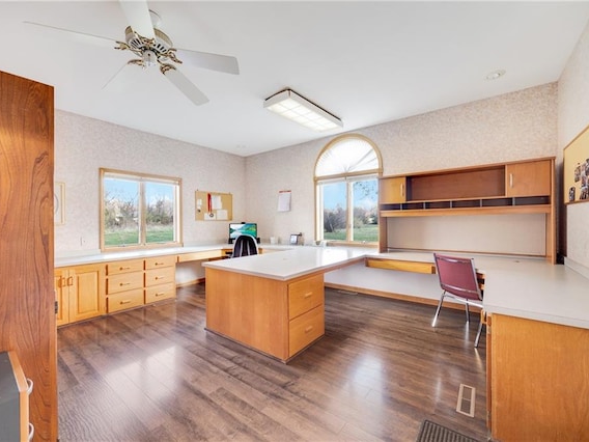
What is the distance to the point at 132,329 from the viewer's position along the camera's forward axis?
9.90ft

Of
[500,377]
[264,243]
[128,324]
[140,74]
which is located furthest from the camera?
[264,243]

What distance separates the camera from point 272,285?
234cm

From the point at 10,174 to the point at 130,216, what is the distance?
11.5ft

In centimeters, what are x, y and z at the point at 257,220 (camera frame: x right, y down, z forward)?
(-90, -1, 608)

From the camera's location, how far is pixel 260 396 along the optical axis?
1854 millimetres

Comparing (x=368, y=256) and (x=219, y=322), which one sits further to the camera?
(x=368, y=256)

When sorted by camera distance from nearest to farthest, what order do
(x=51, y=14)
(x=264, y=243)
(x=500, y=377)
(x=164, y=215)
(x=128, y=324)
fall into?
1. (x=500, y=377)
2. (x=51, y=14)
3. (x=128, y=324)
4. (x=164, y=215)
5. (x=264, y=243)

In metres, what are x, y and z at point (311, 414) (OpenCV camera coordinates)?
(0.11, 1.30, 1.69)

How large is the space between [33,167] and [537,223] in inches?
185

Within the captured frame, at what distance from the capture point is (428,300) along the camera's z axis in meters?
3.79

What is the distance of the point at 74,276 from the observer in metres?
3.17

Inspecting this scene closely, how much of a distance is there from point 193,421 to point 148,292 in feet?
9.17

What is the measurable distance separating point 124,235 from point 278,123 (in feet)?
10.6

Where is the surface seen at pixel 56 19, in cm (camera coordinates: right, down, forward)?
(-185, -157, 192)

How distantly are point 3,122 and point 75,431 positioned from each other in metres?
1.81

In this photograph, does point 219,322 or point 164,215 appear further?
point 164,215

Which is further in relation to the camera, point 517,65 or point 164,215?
point 164,215

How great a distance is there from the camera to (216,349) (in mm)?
2538

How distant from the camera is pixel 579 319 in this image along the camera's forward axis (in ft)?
4.04

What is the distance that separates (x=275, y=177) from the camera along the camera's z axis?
5.67m

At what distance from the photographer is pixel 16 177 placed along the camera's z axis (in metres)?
1.21

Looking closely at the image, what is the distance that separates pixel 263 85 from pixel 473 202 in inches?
124
